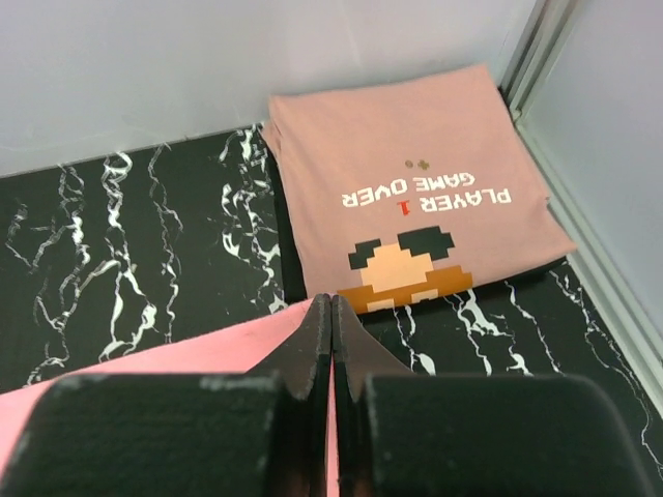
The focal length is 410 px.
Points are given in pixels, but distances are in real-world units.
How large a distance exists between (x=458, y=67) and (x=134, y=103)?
0.324m

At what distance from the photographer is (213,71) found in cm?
35.8

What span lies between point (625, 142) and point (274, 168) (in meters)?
0.317

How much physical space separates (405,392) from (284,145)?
13.81 inches

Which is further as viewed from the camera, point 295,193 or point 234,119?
point 234,119

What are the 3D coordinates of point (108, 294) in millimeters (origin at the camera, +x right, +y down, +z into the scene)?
(-190, 35, 337)

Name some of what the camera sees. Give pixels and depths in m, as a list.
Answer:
- metal frame post (539, 52): 0.402 m
- salmon t-shirt (414, 207): 0.329 m

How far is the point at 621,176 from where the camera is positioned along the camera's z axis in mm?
361

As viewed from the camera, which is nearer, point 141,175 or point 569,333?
point 569,333

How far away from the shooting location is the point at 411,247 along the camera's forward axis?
0.317 metres

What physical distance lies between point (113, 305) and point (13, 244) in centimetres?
12.0

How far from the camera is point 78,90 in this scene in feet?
1.117

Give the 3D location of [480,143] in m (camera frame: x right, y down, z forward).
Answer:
(0.130, -0.099, 0.364)

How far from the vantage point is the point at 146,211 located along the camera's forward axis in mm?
375

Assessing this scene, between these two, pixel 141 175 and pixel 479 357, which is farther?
pixel 141 175

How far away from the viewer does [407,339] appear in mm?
317

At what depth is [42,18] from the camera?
28.7cm

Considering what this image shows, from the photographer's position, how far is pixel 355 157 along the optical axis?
35.6 centimetres
